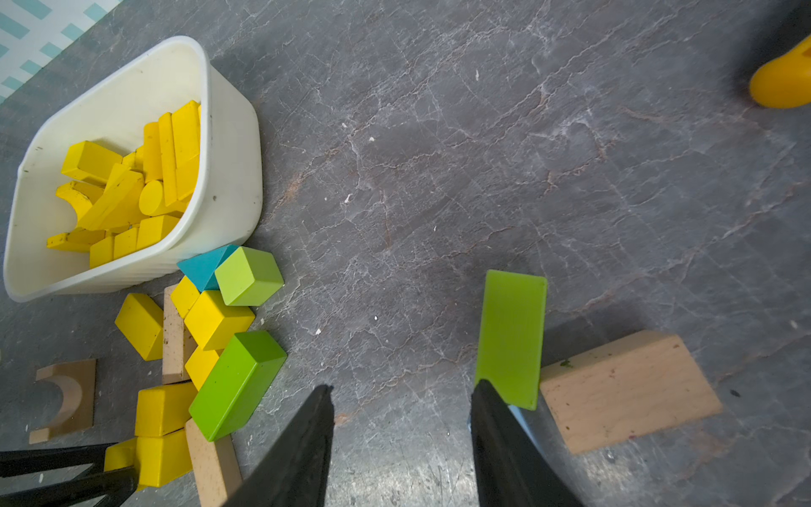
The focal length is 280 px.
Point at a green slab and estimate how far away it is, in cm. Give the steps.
Pixel: (249, 275)
Edges: (238, 248), (259, 305)
Span in pixels = sqrt((259 - 238)**2 + (305 - 248)**2) = 61 px
Actual span ~ 4.4 cm
Depth = focal length * actual span / span in pixels = 280 * 4.4 / 61 = 20.2 cm
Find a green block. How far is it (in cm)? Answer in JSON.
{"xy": [513, 309], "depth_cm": 14.2}
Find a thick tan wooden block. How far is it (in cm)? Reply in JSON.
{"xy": [629, 389], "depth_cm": 12.1}
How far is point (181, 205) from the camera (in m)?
0.243
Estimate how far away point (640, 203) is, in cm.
15.7
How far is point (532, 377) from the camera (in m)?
0.134
